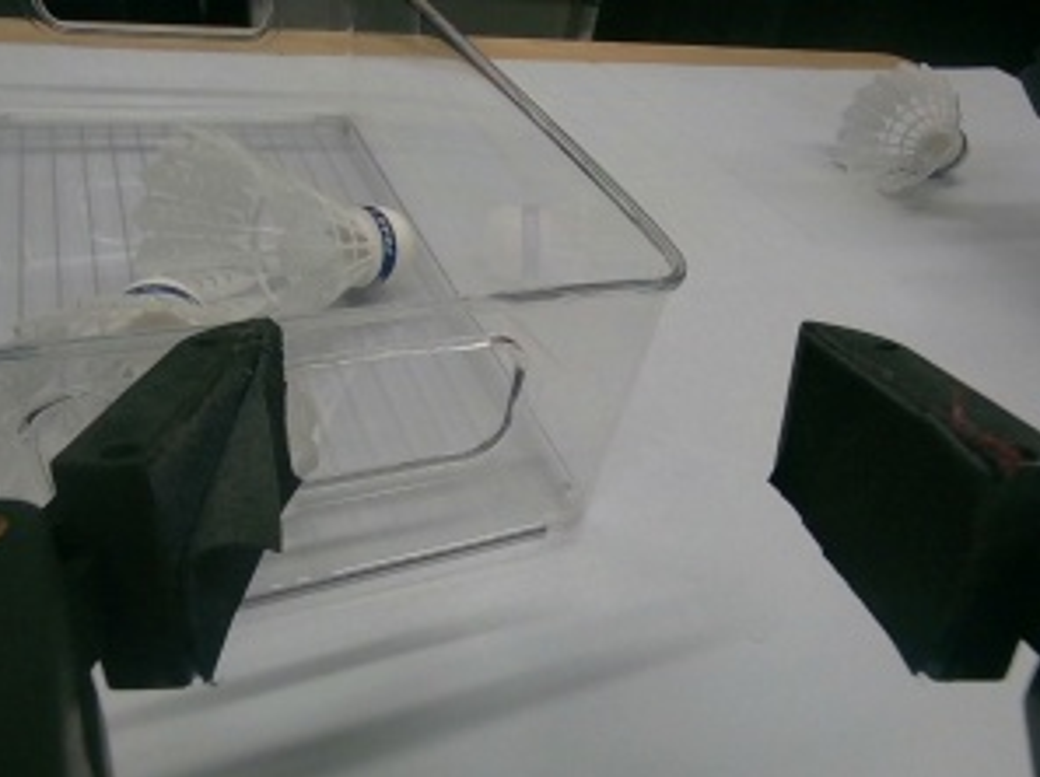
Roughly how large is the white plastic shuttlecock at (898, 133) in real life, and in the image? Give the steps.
True span ≈ 6.0 cm
Edge pixels: (873, 82), (921, 179)
Apparent span = √((921 − 873)² + (179 − 82)²) = 108 px
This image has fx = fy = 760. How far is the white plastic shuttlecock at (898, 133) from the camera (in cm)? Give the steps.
Depth = focal length × true span / apparent span = 760 × 6.0 / 108 = 42.2 cm
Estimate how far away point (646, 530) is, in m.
0.206
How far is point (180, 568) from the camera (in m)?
0.075
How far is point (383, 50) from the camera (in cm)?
29.6
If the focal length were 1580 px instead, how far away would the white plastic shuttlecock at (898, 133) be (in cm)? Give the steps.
Depth = focal length × true span / apparent span = 1580 × 6.0 / 108 = 87.8 cm
